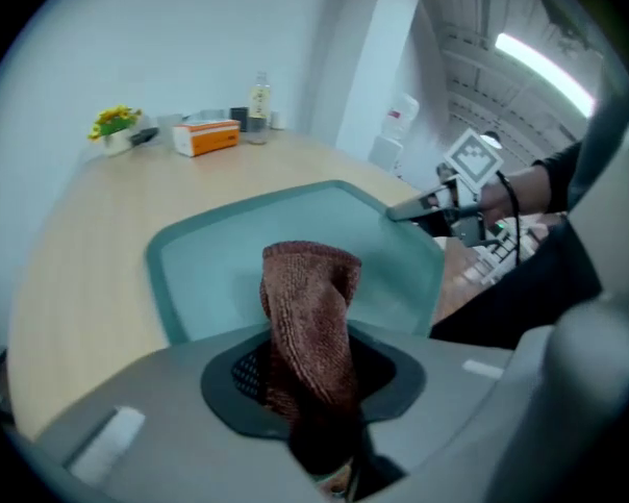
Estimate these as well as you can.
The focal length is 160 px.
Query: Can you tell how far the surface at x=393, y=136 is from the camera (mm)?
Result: Depth: 1201mm.
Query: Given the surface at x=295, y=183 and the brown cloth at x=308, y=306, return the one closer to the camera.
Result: That's the brown cloth at x=308, y=306.
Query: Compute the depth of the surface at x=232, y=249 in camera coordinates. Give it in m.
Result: 0.149m or so.
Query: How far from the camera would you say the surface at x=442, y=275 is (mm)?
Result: Roughly 184mm from the viewpoint.
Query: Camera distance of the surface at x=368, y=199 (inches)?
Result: Approximately 11.1in.
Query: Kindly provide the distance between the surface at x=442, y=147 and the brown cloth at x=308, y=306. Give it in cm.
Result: Around 515.8cm.
